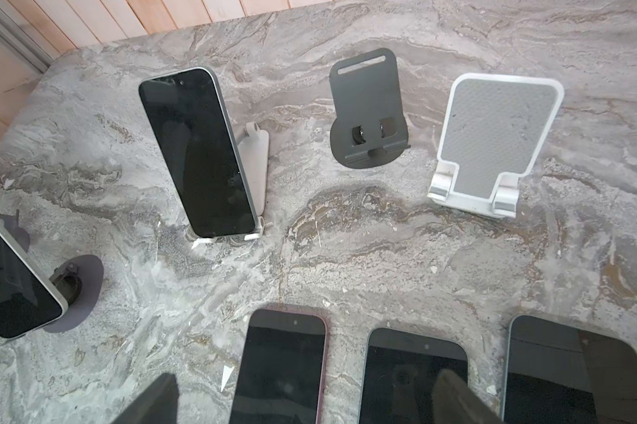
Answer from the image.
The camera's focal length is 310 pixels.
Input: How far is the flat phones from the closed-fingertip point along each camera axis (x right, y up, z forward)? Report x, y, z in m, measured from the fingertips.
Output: (-0.016, -0.084, 0.146)
